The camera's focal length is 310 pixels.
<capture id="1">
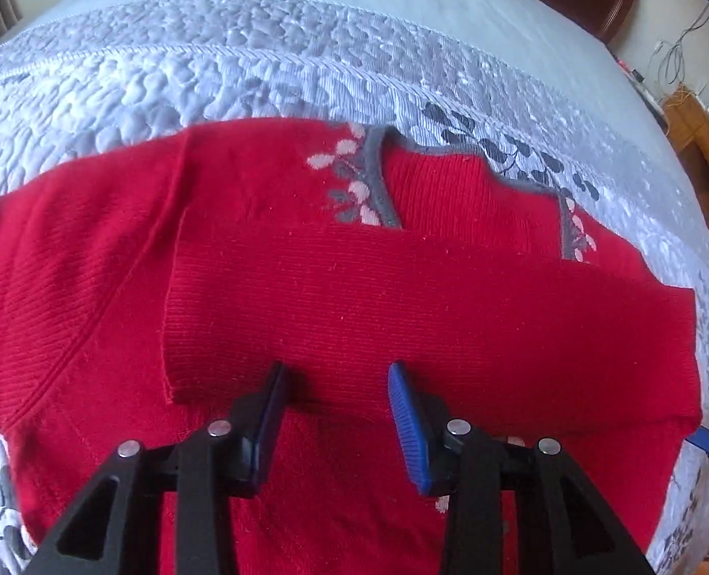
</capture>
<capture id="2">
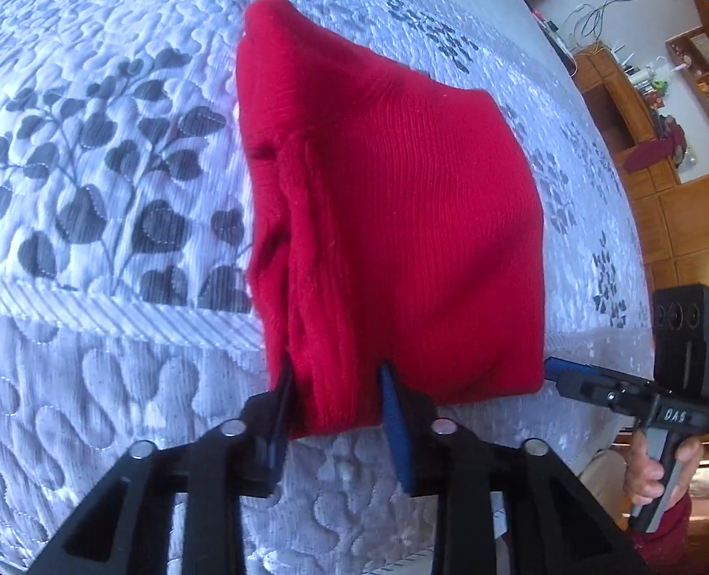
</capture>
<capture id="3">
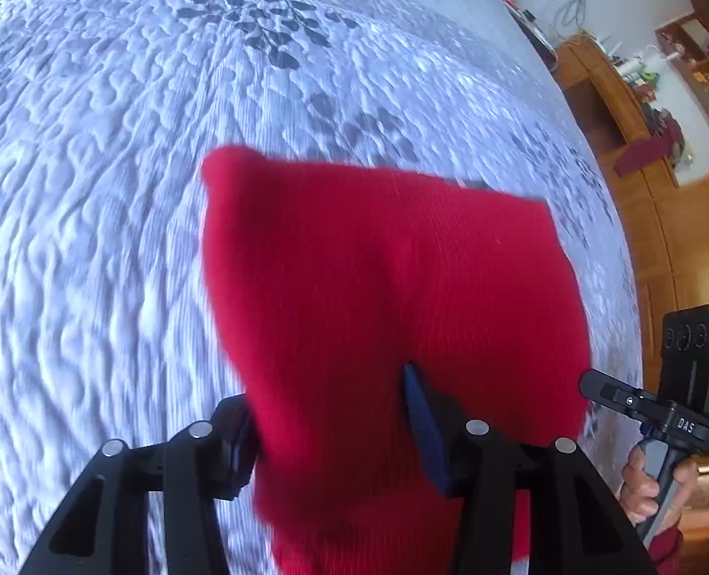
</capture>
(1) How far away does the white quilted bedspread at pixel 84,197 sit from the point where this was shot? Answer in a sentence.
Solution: The camera is 10.6 centimetres from the white quilted bedspread at pixel 84,197.
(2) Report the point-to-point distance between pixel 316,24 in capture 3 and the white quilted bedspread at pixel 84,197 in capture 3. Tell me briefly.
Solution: Around 25.2 centimetres, point to point.
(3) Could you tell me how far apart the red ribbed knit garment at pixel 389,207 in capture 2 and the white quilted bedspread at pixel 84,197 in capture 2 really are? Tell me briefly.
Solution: Looks like 14.8 centimetres.
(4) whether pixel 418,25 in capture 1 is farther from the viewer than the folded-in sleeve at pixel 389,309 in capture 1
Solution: Yes.
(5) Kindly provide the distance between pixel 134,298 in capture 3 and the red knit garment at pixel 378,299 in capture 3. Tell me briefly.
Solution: Estimated: 10.7 centimetres.
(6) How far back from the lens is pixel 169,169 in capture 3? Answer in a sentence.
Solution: It's 13.3 centimetres away.
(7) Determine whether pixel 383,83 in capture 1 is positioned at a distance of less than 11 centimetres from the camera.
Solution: No.
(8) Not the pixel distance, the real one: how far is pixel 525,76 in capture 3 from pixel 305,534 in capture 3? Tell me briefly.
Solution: 68.4 centimetres
